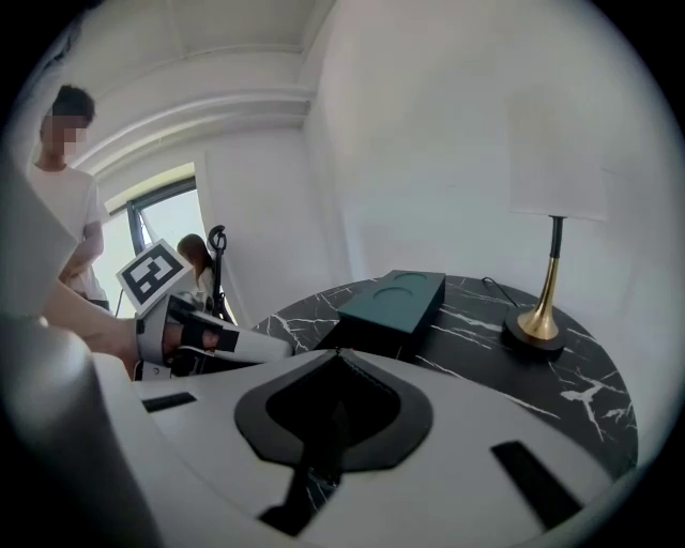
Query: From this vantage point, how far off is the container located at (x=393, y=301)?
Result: Depth: 29.7 centimetres.
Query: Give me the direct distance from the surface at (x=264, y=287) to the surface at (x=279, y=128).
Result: 154.1 centimetres or so.
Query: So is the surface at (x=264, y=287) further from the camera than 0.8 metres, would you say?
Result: Yes
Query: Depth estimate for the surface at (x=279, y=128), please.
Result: 118.0 centimetres.
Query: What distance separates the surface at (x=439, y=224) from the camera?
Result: 50.6 centimetres.
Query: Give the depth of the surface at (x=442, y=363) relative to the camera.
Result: Approximately 21.4 centimetres.
